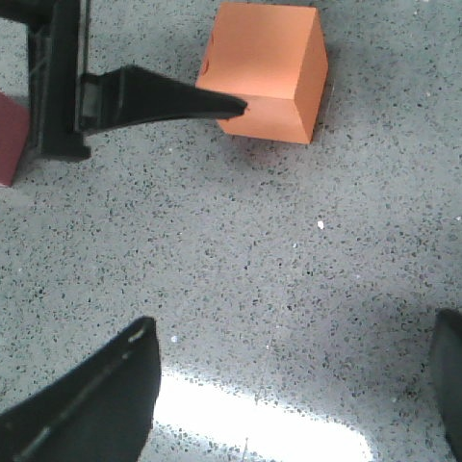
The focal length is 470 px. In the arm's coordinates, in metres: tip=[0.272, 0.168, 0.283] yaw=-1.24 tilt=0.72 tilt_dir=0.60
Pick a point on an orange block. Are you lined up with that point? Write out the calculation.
Orange block: pixel (266, 57)
Spot straight below the gripper: (372, 367)
Error right in the picture ~ -0.041 m
Error up in the picture ~ 0.169 m
Picture right, in the arm's axes = (cos(yaw), sin(yaw)) = (cos(-1.24), sin(-1.24)) = (0.325, -0.946)
Picture up, in the arm's axes = (-sin(yaw), cos(yaw)) = (0.946, 0.325)
Move = error right * picture right + error up * picture up = -0.041 * (0.325, -0.946) + 0.169 * (0.946, 0.325) = (0.147, 0.094) m
New position = tip + move = (0.272, 0.168) + (0.147, 0.094) = (0.419, 0.262) m
Length of the move = sqrt(0.147**2 + 0.094**2) = 0.174 m
Lined up (within 0.02 m)? 0.174 >= 0.02, so no
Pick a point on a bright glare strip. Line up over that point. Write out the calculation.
Bright glare strip: pixel (283, 435)
Spot straight below the gripper: (372, 367)
Error right in the picture ~ -0.053 m
Error up in the picture ~ -0.036 m
Picture right, in the arm's axes = (cos(yaw), sin(yaw)) = (cos(-1.24), sin(-1.24)) = (0.325, -0.946)
Picture up, in the arm's axes = (-sin(yaw), cos(yaw)) = (0.946, 0.325)
Move = error right * picture right + error up * picture up = -0.053 * (0.325, -0.946) + (-0.036) * (0.946, 0.325) = (-0.051, 0.038) m
New position = tip + move = (0.272, 0.168) + (-0.051, 0.038) = (0.221, 0.206) m
Length of the move = sqrt((-0.051)**2 + 0.038**2) = 0.064 m
Lined up to begin with (within 0.02 m)? 0.064 >= 0.02, so no
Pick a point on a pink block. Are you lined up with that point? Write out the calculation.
Pink block: pixel (10, 117)
Spot straight below the gripper: (372, 367)
Error right in the picture ~ -0.240 m
Error up in the picture ~ 0.175 m
Picture right, in the arm's axes = (cos(yaw), sin(yaw)) = (cos(-1.24), sin(-1.24)) = (0.325, -0.946)
Picture up, in the arm's axes = (-sin(yaw), cos(yaw)) = (0.946, 0.325)
Move = error right * picture right + error up * picture up = -0.240 * (0.325, -0.946) + 0.175 * (0.946, 0.325) = (0.088, 0.284) m
New position = tip + move = (0.272, 0.168) + (0.088, 0.284) = (0.360, 0.452) m
Length of the move = sqrt(0.088**2 + 0.284**2) = 0.297 m
Lined up (within 0.02 m)? 0.297 >= 0.02, so no
